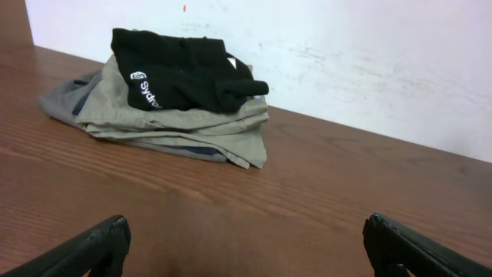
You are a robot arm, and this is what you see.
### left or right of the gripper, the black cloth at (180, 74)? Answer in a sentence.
To line up with the black cloth at (180, 74), the gripper must shift left.

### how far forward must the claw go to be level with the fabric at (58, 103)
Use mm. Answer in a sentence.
Only counting the approach direction, the fabric at (58, 103) is forward of the fingertip plane by 283 mm.

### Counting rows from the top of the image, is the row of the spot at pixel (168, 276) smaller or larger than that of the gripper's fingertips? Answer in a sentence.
The row number is larger for the spot at pixel (168, 276).

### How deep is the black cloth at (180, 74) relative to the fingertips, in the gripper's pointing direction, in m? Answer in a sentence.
The fingertips would draw level with the black cloth at (180, 74) after a forward move of 0.311 m.

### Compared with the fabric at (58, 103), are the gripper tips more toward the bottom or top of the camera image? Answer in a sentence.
The gripper tips are closer to the bottom edge than the fabric at (58, 103).

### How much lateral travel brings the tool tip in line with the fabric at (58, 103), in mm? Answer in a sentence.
The lateral move that lines the hand up with the fabric at (58, 103) is 282 mm to the left.

